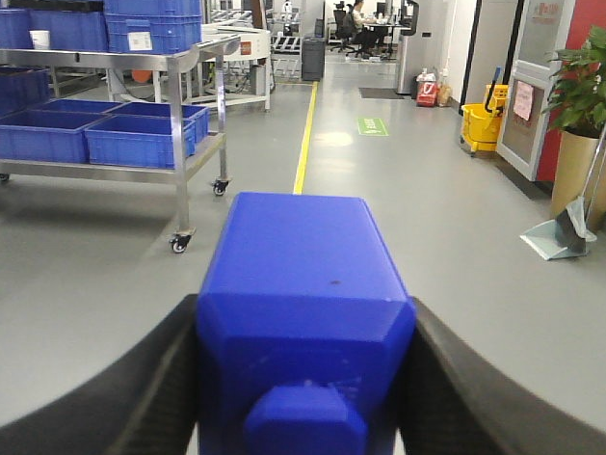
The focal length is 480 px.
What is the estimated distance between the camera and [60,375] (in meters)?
1.504

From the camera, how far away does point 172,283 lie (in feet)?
6.476

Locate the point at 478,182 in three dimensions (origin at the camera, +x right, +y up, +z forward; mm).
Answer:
(1168, 299, 3182)

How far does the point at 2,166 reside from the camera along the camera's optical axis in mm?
2114

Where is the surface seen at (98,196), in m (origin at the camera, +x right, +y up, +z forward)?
(-1.170, 0.181, 2.763)

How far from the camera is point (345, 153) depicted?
368.8 centimetres

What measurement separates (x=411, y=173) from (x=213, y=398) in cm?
334.3

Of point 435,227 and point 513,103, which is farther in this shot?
point 513,103

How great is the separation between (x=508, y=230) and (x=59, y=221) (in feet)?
7.626

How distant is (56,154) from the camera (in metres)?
2.122

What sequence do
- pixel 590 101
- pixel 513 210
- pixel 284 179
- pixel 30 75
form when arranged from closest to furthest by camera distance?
pixel 590 101 < pixel 30 75 < pixel 513 210 < pixel 284 179

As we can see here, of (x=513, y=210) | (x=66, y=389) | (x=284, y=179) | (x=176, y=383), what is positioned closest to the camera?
(x=176, y=383)

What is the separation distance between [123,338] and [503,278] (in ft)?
5.122

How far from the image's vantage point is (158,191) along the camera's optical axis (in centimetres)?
286.8

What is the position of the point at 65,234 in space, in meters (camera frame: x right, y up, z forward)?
(-1.145, -0.034, 2.331)

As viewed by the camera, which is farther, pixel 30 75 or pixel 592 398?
pixel 30 75

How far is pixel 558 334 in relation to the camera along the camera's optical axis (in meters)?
1.770

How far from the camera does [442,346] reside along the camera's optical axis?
92 millimetres

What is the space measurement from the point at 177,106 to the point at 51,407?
197.8 cm

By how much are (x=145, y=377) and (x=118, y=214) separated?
2.646 m

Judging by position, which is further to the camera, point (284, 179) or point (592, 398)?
point (284, 179)

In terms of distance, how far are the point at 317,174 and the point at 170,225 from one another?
3.789ft

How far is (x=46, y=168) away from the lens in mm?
2098
